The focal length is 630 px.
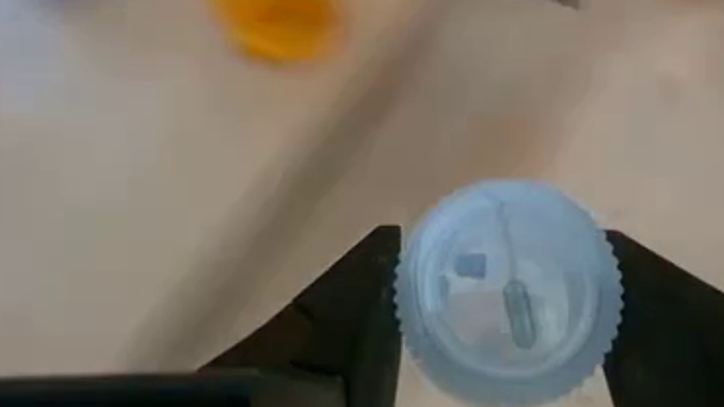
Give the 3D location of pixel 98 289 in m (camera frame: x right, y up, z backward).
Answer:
(-0.066, -0.021, -0.171)

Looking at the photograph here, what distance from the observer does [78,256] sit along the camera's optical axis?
176 mm

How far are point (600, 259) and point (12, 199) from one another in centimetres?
16.3

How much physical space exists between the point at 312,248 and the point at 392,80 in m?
0.116

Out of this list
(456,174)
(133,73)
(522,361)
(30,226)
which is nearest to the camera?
(522,361)

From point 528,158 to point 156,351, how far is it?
0.238 m

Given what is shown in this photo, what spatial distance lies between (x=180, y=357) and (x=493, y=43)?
0.277 meters

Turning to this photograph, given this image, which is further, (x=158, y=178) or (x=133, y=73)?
(x=133, y=73)

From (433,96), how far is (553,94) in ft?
0.237

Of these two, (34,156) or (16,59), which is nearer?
(34,156)

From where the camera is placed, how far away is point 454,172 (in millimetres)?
348

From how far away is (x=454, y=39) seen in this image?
38.5 centimetres

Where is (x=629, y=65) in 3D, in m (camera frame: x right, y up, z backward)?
(0.160, 0.082, -0.355)

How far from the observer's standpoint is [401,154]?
1.174 ft

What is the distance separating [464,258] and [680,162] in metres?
0.288

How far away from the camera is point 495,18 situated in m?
0.385

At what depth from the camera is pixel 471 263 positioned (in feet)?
0.306

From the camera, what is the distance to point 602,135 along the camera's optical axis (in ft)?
1.133

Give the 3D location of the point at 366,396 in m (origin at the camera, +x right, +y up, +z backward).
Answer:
(0.001, -0.027, -0.090)

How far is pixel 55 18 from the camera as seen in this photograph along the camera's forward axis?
0.736 feet

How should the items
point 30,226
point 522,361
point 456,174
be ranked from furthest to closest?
point 456,174 → point 30,226 → point 522,361

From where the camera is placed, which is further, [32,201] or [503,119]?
[503,119]

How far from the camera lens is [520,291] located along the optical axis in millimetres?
91
